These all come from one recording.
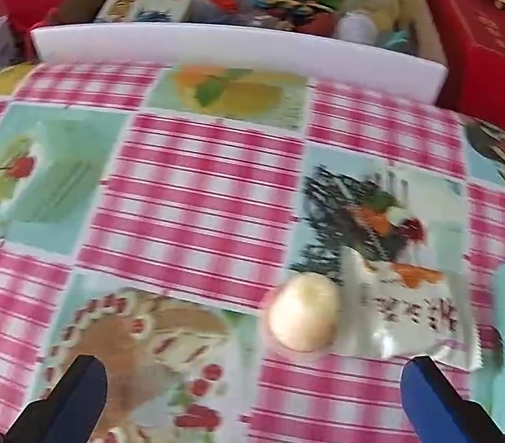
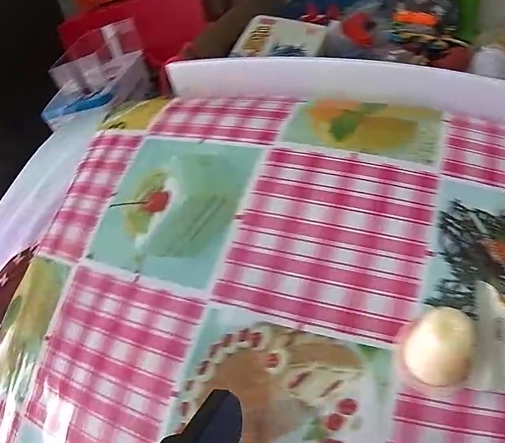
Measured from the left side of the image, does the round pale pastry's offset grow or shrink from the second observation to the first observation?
Shrink.
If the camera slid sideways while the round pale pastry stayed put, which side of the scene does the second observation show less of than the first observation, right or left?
Right.
